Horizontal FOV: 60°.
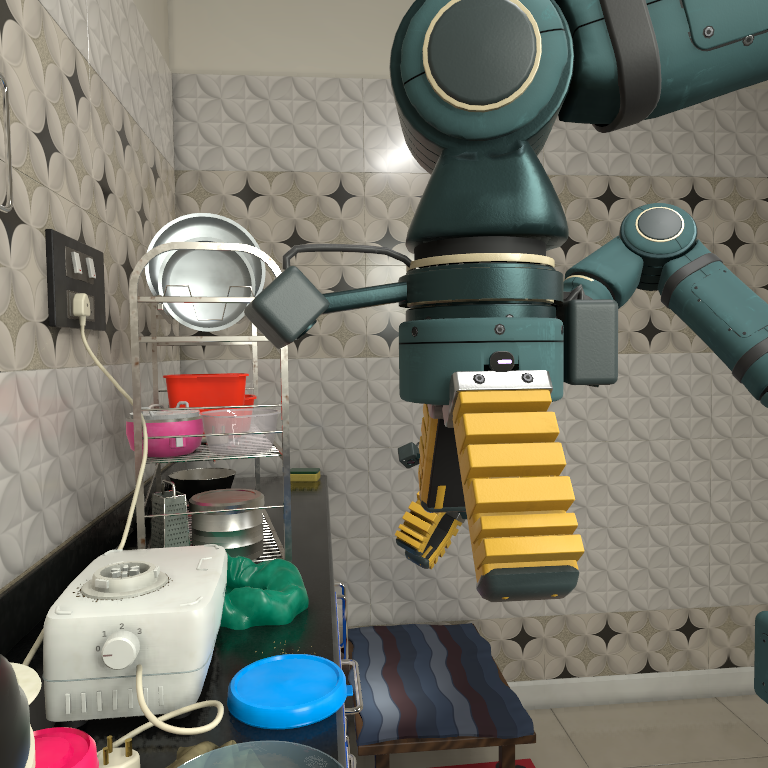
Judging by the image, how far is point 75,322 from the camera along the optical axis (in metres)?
1.18

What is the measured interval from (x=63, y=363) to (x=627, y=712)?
2123mm

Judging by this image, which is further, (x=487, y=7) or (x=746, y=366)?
(x=746, y=366)

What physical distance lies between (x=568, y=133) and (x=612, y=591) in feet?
5.15

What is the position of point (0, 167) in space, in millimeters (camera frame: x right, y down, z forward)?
(-543, -307, 937)

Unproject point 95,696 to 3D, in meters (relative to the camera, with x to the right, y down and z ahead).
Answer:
(-0.311, 0.337, 0.713)

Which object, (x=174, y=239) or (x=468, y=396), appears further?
(x=174, y=239)

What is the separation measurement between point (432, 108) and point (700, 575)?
247.7 cm

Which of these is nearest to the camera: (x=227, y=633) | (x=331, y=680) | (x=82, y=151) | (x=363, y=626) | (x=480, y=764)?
(x=331, y=680)

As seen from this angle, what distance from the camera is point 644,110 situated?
267 millimetres

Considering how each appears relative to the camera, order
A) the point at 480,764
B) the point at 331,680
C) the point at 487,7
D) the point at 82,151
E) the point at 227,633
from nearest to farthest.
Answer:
the point at 487,7, the point at 331,680, the point at 227,633, the point at 82,151, the point at 480,764

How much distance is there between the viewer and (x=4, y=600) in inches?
35.44

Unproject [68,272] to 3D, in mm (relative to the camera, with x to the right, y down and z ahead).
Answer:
(-548, -194, 1149)

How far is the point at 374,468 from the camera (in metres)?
2.20

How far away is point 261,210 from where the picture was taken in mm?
2121

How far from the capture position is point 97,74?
136.7 cm

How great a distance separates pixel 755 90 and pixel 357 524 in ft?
6.57

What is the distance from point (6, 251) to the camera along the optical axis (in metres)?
0.95

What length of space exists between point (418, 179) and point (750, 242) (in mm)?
1175

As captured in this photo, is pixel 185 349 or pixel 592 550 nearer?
pixel 185 349

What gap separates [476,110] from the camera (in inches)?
9.67

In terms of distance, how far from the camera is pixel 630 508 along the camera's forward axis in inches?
90.26

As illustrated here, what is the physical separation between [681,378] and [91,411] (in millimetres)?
1886
